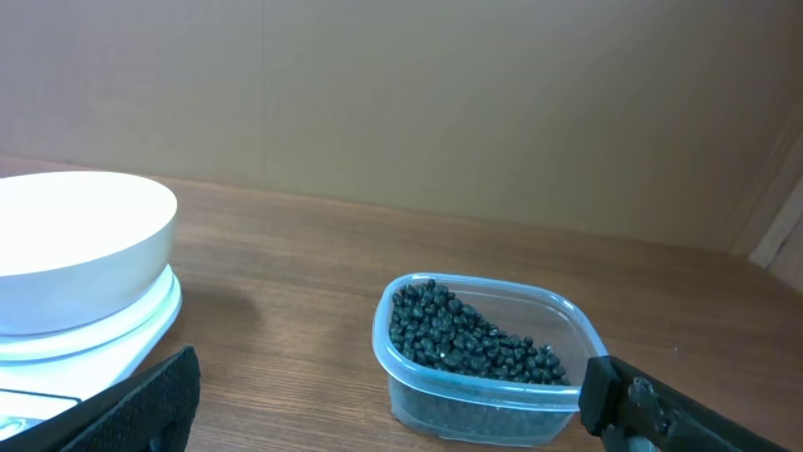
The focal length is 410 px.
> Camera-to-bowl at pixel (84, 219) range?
14 in
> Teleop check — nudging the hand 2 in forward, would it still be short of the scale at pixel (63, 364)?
Yes
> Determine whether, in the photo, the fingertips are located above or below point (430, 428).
Above
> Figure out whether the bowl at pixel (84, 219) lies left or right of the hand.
Left
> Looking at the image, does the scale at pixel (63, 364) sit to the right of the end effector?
No
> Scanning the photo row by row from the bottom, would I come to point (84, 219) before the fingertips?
No
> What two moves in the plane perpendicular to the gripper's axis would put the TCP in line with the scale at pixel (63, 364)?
Left 9 in and down 5 in
